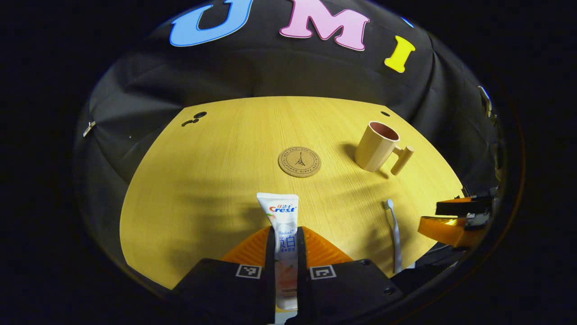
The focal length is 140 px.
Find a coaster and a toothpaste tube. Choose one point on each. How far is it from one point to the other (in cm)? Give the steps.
Coaster: pixel (299, 160), depth: about 30.8 cm
Toothpaste tube: pixel (279, 204), depth: about 13.0 cm
Offset across the image: about 6.3 cm
Depth offset = 30.8 - 13.0 = 17.8 cm
Straight-line distance = sqrt(offset across the image^2 + depth offset^2) = sqrt(6.3^2 + 17.8^2) = 18.9 cm
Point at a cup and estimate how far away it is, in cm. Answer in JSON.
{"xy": [381, 138], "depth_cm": 23.3}
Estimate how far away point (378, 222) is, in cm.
21.2
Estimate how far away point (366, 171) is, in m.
0.300
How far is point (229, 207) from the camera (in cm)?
22.1
